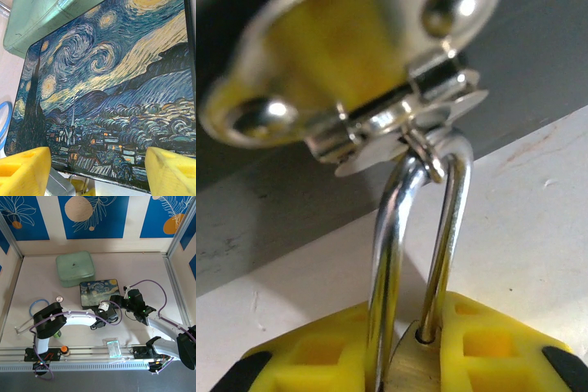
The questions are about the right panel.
<question>My fingers vs the tiny padlock @ (414, 371): how far apart, left to right in millimetres? Tell me briefly.</question>
<answer>2 mm to the right, roughly.</answer>
<question>Range to the tiny padlock @ (414, 371) in millimetres? Answer in a sentence.</question>
<answer>The camera is 74 mm from the tiny padlock @ (414, 371).</answer>
